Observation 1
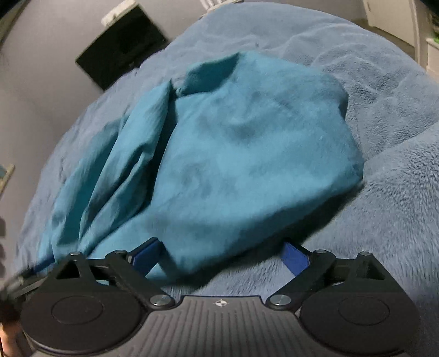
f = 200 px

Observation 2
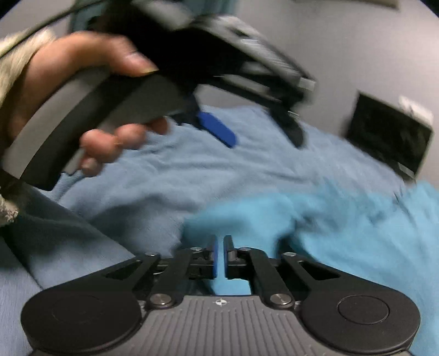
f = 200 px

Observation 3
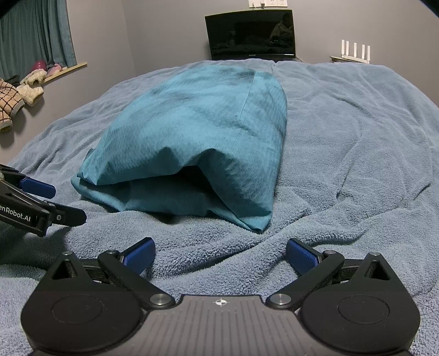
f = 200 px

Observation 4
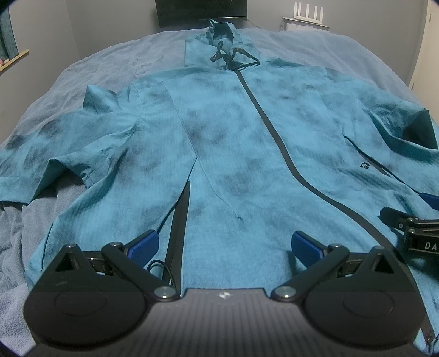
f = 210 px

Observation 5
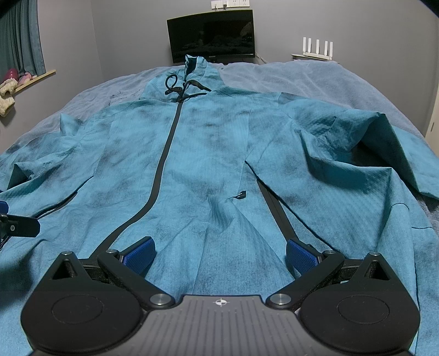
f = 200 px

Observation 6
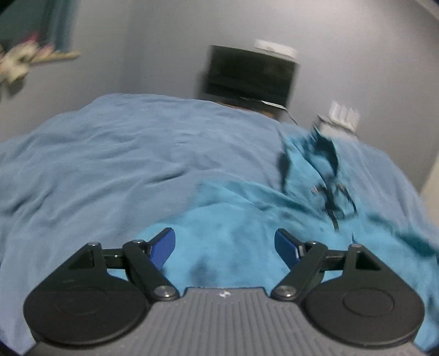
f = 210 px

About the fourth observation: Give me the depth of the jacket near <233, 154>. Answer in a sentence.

From the look of it, the jacket near <233, 154> is 13.1 inches from the camera.

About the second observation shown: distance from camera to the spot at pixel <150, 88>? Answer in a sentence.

Along the camera's viewing axis, the spot at pixel <150, 88> is 4.9 inches out.

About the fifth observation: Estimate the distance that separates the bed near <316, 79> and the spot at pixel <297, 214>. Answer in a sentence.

A string stretched from the bed near <316, 79> to the spot at pixel <297, 214> would measure 23.6 inches.

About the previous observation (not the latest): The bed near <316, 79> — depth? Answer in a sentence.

Seen from the camera, the bed near <316, 79> lies at a depth of 23.0 inches.

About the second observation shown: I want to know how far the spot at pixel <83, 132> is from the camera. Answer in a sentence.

In camera coordinates, the spot at pixel <83, 132> has a depth of 4.3 inches.

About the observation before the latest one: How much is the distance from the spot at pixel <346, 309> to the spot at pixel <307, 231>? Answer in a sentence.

A straight line from the spot at pixel <346, 309> to the spot at pixel <307, 231> would be 6.6 inches long.

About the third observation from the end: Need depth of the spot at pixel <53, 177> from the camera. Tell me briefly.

The depth of the spot at pixel <53, 177> is 10.9 inches.

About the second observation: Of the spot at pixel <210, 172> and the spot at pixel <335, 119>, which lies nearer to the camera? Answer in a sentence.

Of the spot at pixel <335, 119> and the spot at pixel <210, 172>, the one nearer the lens is the spot at pixel <210, 172>.

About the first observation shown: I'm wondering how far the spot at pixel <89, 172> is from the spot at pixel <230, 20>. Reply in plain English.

Straight-line distance, the spot at pixel <230, 20> to the spot at pixel <89, 172>: 21.9 inches.

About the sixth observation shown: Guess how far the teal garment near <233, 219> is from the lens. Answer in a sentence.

The camera sees the teal garment near <233, 219> at a depth of 13.8 inches.

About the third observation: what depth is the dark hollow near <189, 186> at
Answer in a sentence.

The dark hollow near <189, 186> appears at a camera distance of 7.9 inches.

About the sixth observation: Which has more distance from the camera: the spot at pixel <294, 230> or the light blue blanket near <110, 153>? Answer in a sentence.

Of the light blue blanket near <110, 153> and the spot at pixel <294, 230>, the one farther from the camera is the light blue blanket near <110, 153>.

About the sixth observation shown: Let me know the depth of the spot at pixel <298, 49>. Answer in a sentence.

The z-distance from the camera to the spot at pixel <298, 49> is 55.3 inches.

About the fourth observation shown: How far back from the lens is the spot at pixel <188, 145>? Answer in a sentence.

The range from the camera to the spot at pixel <188, 145> is 13.5 inches.

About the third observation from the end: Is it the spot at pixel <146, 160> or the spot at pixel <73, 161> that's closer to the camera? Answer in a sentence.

Of the spot at pixel <146, 160> and the spot at pixel <73, 161>, the lower depth value goes to the spot at pixel <73, 161>.

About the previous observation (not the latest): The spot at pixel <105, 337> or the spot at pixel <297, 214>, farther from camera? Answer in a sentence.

Of the spot at pixel <105, 337> and the spot at pixel <297, 214>, the one sitting further away is the spot at pixel <297, 214>.

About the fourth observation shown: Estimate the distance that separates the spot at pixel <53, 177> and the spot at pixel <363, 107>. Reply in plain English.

Straight-line distance, the spot at pixel <53, 177> to the spot at pixel <363, 107>: 25.7 inches.

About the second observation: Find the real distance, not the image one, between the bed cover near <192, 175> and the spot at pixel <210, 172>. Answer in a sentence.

In the real scene, the bed cover near <192, 175> and the spot at pixel <210, 172> are separated by 1.6 inches, point to point.

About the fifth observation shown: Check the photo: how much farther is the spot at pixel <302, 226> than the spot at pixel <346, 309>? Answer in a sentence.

Subtracting the depth of the spot at pixel <346, 309> from that of the spot at pixel <302, 226> gives 6.4 inches.

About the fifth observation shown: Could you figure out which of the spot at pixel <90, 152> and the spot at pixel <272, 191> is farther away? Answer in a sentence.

Seen from the camera, of the spot at pixel <90, 152> and the spot at pixel <272, 191> the further one is the spot at pixel <90, 152>.

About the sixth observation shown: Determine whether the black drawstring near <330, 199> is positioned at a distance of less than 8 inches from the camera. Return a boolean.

False

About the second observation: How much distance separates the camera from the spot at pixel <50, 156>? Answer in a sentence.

From the lens, the spot at pixel <50, 156> is about 3.8 inches away.

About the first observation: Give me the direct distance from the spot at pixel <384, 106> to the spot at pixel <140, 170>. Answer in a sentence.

As the crow flies, the spot at pixel <384, 106> to the spot at pixel <140, 170> is 11.7 inches.

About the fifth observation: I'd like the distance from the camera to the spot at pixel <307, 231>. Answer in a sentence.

From the look of it, the spot at pixel <307, 231> is 8.0 inches from the camera.

